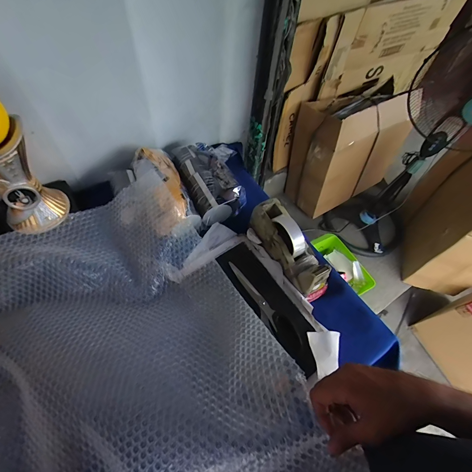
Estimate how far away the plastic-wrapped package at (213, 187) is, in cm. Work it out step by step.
Endpoints: (189, 144), (225, 220)
Real size ≈ 21.2 cm
Apparent size = √((225 − 189)² + (220 − 144)²) = 84 px
Focal length ≈ 280 px
Depth = focal length × real size ÷ apparent size = 280 × 21.2 ÷ 84 = 70.7 cm
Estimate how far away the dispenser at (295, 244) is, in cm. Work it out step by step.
Endpoints: (257, 205), (324, 293)
Real size ≈ 23.1 cm
Apparent size = √((324 − 257)² + (293 − 205)²) = 111 px
Depth = focal length × real size ÷ apparent size = 280 × 23.1 ÷ 111 = 58.3 cm
